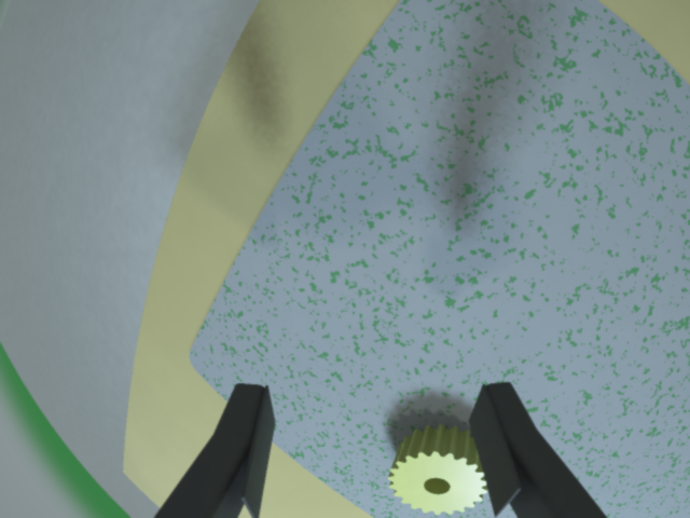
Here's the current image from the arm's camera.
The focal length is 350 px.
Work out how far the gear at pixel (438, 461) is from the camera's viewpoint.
In this image, the depth of the gear at pixel (438, 461) is roughly 0.148 m.
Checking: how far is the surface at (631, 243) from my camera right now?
From the viewpoint of this photo, the surface at (631, 243) is 0.115 m away.
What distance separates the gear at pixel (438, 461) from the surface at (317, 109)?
The real-world distance between the gear at pixel (438, 461) and the surface at (317, 109) is approximately 0.175 m.
